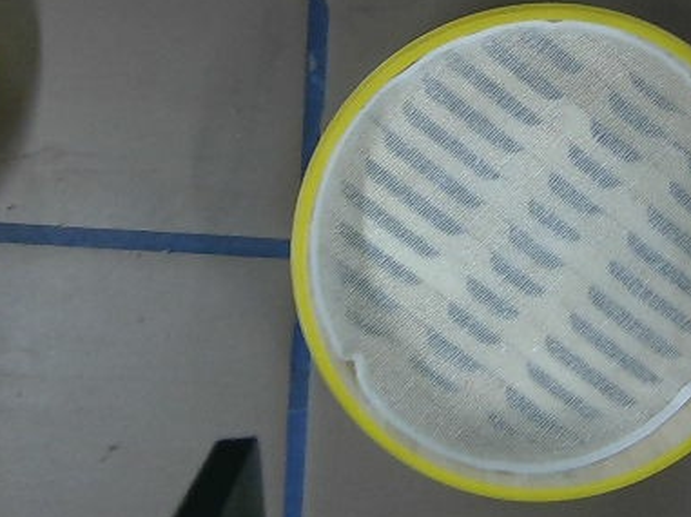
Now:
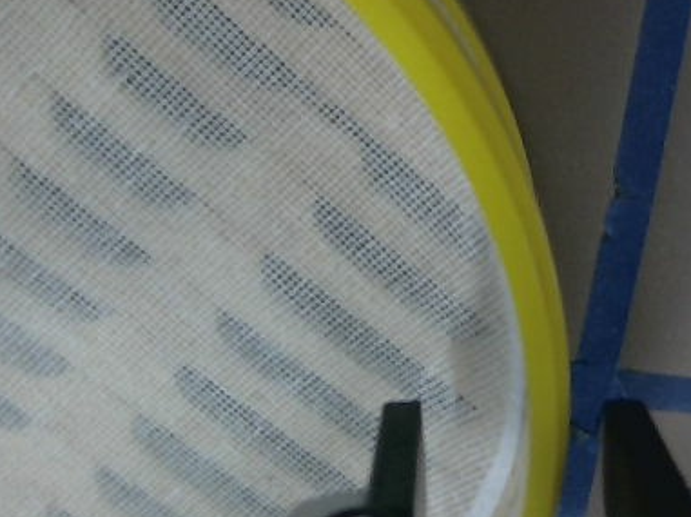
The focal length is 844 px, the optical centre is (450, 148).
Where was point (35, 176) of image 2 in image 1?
[559, 179]
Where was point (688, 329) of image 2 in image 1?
out of view
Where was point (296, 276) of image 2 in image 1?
[662, 215]
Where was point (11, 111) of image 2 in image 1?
[553, 152]
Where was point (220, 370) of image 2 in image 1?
[628, 261]
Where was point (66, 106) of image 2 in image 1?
[574, 149]
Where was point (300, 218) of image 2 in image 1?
[664, 190]
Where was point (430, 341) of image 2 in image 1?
out of view
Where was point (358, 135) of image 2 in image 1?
[688, 153]
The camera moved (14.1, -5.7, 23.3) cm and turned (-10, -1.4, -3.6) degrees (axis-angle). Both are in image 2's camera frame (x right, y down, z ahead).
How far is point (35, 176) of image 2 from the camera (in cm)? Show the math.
Same point in image 1: (559, 179)
Lens distortion: small
Without the rotation = (559, 179) rotated by (10, 1.4, 3.6) degrees = (584, 38)
Shift in x = 584 - 35 = 549 px
Pixels from centre = 584 - 450 = 134 px
Depth = (focal length · move right - pixels from centre · move ahead) / shift = (844 · 14.1 - 134 · 23.3) / 549 = (11900.4 - 3122.2) / 549 = 8778.2 / 549 = 16.0 cm
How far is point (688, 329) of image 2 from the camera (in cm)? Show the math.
Same point in image 1: out of view, so can't triangulate
Depth ≈ 19.6 cm
